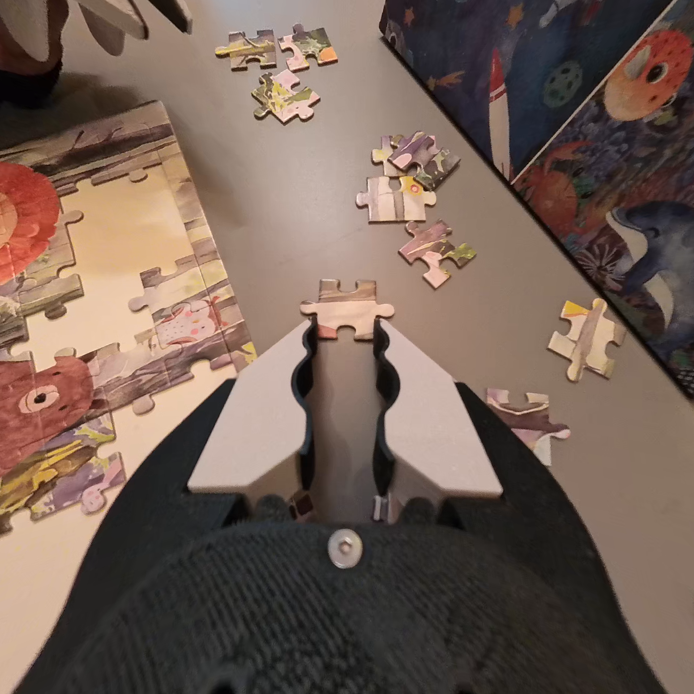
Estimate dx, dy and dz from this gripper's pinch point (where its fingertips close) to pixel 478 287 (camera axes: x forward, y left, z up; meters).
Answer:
(0.011, -0.074, 0.019)

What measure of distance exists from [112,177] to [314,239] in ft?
0.426

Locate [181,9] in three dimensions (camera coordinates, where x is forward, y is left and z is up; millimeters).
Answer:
(120, 68, 139)

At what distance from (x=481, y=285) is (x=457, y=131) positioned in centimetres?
10.9

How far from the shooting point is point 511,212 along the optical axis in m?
0.176

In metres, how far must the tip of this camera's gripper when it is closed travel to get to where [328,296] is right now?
0.019

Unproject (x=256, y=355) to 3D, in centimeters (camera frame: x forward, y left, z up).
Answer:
(15.3, 4.7, -0.4)

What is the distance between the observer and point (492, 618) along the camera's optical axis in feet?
0.139

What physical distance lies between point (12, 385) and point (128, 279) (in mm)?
76

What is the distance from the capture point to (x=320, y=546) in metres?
0.050

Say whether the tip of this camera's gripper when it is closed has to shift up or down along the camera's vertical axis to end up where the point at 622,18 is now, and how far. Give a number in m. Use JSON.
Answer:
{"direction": "up", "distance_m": 0.119}

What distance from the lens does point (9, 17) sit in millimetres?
125

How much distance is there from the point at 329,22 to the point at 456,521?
0.312 m

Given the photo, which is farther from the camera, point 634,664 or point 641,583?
point 641,583

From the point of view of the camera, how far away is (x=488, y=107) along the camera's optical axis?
0.558 feet

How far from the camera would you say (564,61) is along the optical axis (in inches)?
5.39

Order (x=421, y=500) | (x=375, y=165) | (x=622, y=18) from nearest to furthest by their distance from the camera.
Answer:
(x=421, y=500) < (x=622, y=18) < (x=375, y=165)

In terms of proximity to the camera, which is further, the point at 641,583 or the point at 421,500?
the point at 641,583

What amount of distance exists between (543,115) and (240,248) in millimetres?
176

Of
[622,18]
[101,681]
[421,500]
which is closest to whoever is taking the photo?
[101,681]

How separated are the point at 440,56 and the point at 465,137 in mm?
49

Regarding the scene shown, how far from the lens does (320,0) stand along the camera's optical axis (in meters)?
0.216

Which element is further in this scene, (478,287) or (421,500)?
(478,287)

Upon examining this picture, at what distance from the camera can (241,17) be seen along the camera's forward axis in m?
0.211

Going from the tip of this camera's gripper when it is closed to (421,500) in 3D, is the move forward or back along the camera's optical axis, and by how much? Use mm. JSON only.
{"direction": "back", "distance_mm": 92}

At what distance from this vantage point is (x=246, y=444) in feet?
0.237

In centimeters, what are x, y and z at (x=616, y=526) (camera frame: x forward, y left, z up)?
(13.5, -12.5, -8.3)
